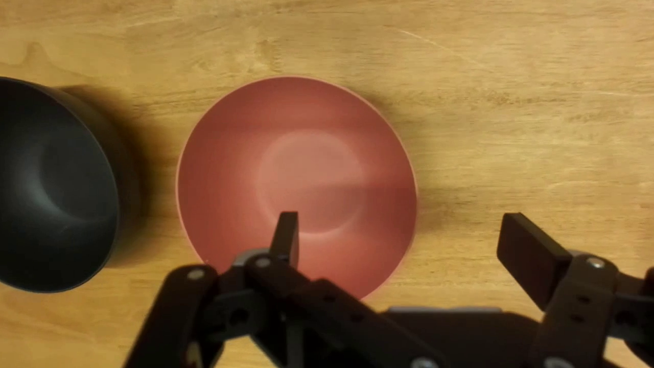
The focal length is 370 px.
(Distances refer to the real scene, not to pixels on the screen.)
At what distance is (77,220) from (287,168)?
21.5 cm

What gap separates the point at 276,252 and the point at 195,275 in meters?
0.028

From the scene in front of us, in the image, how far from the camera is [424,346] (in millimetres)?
73

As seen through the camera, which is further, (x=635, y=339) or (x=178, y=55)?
(x=178, y=55)

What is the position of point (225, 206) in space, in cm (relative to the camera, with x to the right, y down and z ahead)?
(-8.4, 1.7, 30.3)

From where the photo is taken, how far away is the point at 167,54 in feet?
1.024

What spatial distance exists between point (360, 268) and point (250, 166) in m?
0.124

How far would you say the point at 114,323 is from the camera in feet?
1.277

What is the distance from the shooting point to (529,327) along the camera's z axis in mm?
89

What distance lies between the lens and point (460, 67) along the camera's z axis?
0.918 ft

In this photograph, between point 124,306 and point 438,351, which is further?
point 124,306

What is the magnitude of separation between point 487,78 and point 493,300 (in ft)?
0.601

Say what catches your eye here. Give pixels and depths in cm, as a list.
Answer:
- black bowl (55, 184): 35.4 cm
- orange bowl (301, 166): 31.6 cm

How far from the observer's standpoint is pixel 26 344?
41.5cm

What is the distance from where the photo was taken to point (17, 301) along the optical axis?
40.3cm

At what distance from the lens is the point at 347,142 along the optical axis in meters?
0.303

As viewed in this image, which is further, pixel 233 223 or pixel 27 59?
pixel 27 59

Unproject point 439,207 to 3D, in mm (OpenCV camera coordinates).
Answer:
(91, 17, 307)
